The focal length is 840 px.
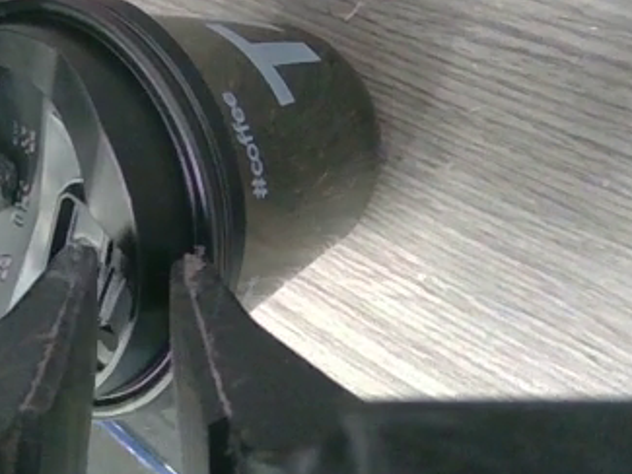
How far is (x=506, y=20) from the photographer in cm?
20.7

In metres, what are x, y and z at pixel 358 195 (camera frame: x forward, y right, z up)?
(0.221, 0.010, 0.011)

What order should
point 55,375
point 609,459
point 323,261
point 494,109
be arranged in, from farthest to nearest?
point 323,261
point 494,109
point 55,375
point 609,459

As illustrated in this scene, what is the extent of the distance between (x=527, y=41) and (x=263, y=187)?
8.1cm

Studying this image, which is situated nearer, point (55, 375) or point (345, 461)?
point (345, 461)

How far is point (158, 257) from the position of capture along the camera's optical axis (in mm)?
146

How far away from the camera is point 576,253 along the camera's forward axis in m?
0.215

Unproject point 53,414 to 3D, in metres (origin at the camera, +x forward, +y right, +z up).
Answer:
(0.089, -0.028, -0.019)

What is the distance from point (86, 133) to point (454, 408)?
0.117 metres

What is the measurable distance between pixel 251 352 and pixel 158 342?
0.058 meters

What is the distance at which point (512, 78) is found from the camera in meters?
0.211

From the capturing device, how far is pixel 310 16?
0.768ft

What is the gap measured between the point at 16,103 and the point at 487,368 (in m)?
0.143

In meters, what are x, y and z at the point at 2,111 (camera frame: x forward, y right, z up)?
(0.157, -0.062, 0.025)

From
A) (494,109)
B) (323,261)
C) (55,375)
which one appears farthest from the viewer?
(323,261)

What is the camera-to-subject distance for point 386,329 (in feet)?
0.819

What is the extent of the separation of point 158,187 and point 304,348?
13.2 cm

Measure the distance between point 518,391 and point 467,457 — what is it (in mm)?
203

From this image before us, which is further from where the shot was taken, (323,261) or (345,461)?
(323,261)

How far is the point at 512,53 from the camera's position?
0.209 metres

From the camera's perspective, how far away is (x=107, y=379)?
0.503 feet

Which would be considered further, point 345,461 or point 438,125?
point 438,125

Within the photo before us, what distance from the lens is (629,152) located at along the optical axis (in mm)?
203
